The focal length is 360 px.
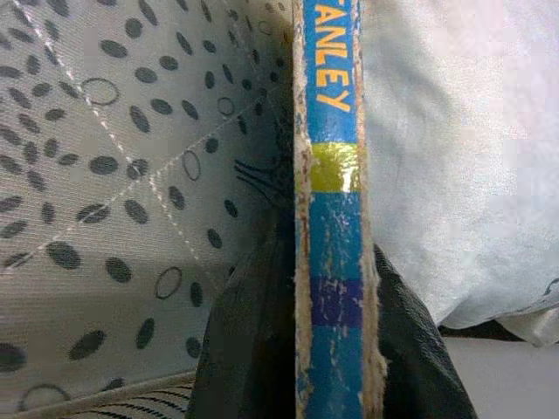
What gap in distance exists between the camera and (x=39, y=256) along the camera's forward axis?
0.076m

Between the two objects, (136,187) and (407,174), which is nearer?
(136,187)

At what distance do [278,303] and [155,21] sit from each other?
95 millimetres

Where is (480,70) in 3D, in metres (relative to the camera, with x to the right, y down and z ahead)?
(0.098, -0.069, 0.176)

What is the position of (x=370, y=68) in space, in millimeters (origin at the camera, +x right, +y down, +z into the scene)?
(52, -84, 212)

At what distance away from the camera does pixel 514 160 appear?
0.539ft

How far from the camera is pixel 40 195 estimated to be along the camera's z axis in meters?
0.079

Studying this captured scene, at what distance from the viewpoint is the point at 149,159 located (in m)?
0.099

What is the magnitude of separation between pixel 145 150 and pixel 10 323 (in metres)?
0.051

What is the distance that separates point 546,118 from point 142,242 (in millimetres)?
182

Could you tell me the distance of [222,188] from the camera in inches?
4.62

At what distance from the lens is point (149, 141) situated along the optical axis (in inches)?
3.95

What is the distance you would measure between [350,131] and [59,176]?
67 millimetres

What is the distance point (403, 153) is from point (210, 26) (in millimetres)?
113

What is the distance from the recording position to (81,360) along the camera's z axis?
0.080m

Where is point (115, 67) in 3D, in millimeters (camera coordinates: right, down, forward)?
(-46, -39, 98)

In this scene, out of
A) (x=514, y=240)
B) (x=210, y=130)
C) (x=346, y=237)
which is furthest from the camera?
(x=514, y=240)

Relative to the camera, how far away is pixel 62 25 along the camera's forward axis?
89 millimetres

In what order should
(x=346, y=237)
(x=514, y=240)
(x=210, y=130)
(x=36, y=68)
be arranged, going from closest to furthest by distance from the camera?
(x=346, y=237) < (x=36, y=68) < (x=210, y=130) < (x=514, y=240)

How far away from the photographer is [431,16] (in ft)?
0.634

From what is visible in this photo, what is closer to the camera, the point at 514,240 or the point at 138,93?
the point at 138,93

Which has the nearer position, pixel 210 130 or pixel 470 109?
pixel 210 130
